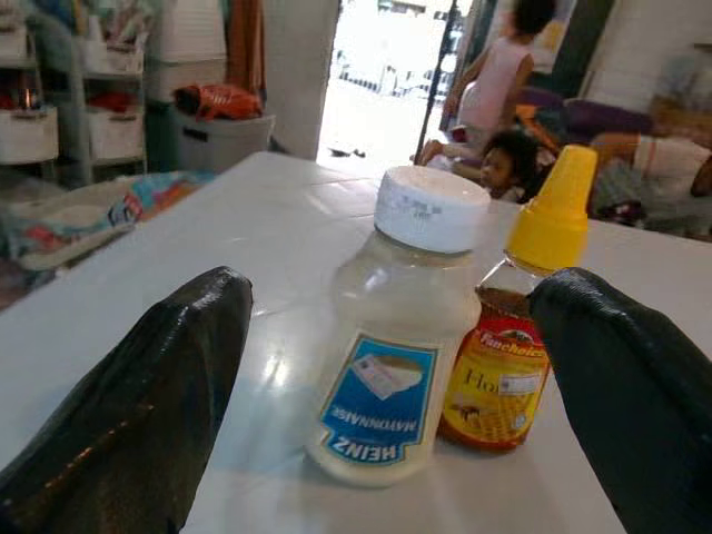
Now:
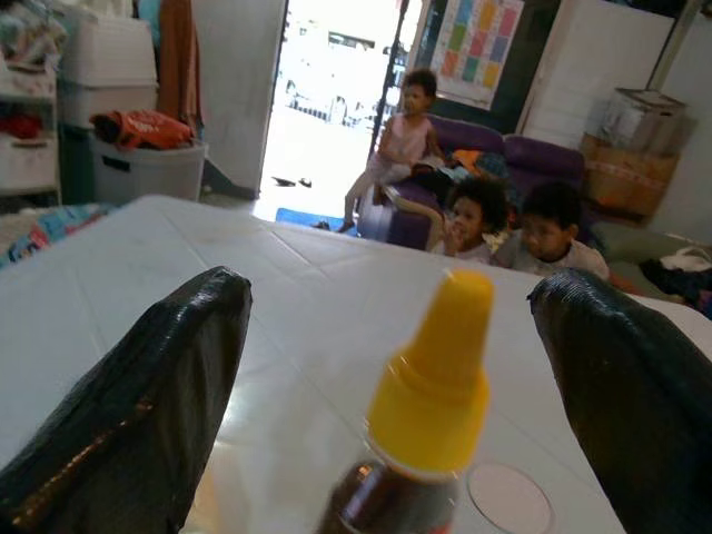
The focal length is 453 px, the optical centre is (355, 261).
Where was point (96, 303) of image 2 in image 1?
[244, 228]
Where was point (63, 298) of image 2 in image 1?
[221, 224]
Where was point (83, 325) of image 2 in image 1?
[242, 241]
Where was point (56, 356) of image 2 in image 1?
[231, 259]
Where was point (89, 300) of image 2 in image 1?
[239, 226]
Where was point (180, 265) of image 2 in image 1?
[296, 205]
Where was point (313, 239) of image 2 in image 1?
hidden
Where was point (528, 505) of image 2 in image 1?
hidden
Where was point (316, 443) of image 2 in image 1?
hidden
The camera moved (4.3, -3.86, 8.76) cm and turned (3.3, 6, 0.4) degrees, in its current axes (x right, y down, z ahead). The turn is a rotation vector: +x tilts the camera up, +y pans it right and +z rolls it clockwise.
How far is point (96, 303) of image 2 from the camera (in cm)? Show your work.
In image 1: (244, 228)
Lens distortion: small
With the camera's turn undone = (244, 228) rotated by (-3.3, -6, -0.4) degrees = (192, 255)
Disparity in x = 192 - 96 = 96 px
Pixels from centre = 192 - 355 = -163 px
Depth = (focal length * move right - pixels from centre * move ahead) / disparity = (453 * 4.3 - (-163) * 8.76) / 96 = (1947.9 - (-1427.88)) / 96 = 3375.78 / 96 = 35.2 cm
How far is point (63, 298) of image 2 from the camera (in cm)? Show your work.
In image 1: (221, 224)
Lens distortion: small
With the camera's turn undone = (221, 224) rotated by (-3.3, -6, -0.4) degrees = (168, 250)
Disparity in x = 168 - 63 = 105 px
Pixels from centre = 168 - 355 = -187 px
Depth = (focal length * move right - pixels from centre * move ahead) / disparity = (453 * 4.3 - (-187) * 8.76) / 105 = (1947.9 - (-1638.12)) / 105 = 3586.02 / 105 = 34.2 cm
